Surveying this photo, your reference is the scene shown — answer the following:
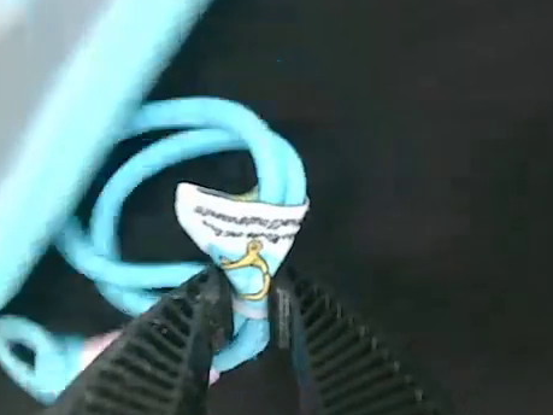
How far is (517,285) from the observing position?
0.539ft

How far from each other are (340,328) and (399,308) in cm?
5.9

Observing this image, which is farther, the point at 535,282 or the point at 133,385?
the point at 535,282

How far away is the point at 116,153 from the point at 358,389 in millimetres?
90

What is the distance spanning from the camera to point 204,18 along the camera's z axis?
0.454ft

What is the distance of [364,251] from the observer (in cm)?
15.7

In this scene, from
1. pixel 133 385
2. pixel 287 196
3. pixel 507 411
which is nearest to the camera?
pixel 133 385

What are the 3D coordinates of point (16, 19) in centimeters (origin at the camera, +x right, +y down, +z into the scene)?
(-6.2, -4.5, 13.3)

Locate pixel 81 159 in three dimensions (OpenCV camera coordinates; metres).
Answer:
(-0.049, -0.012, 0.138)

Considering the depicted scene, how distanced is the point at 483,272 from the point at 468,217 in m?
0.018

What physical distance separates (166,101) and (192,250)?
41mm

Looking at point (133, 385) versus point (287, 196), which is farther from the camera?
point (287, 196)

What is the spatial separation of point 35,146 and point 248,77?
56mm

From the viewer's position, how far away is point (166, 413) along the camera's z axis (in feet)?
0.293

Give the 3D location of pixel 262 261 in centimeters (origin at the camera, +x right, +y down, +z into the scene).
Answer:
(-0.3, 1.3, 12.8)

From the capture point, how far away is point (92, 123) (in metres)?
0.136

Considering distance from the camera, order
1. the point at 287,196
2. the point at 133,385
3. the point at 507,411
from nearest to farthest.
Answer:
the point at 133,385
the point at 287,196
the point at 507,411

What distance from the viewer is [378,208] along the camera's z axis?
0.155 m

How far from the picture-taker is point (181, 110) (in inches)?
5.37

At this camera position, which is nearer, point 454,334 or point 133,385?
point 133,385

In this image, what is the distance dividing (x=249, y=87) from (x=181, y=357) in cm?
7.3

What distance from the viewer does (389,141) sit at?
0.498 ft

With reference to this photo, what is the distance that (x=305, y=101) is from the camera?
5.76 inches
